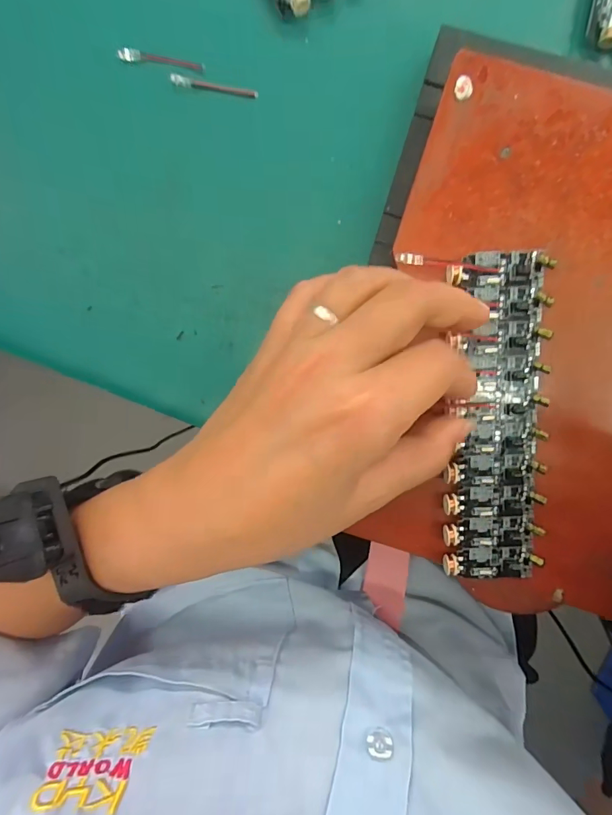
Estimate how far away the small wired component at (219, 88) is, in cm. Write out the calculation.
Edge pixels: (169, 78), (257, 98)
True size ≈ 4.9 cm
Size in the image = sqrt((257 - 169)^2 + (98 - 78)^2) = 90 px
Focal length ≈ 430 px
Depth = focal length * true size / size in the image = 430 * 4.9 / 90 = 23.4 cm
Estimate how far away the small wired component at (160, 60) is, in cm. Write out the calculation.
Edge pixels: (117, 54), (202, 66)
True size ≈ 4.7 cm
Size in the image = sqrt((202 - 117)^2 + (66 - 54)^2) = 86 px
Depth = focal length * true size / size in the image = 430 * 4.7 / 86 = 23.5 cm
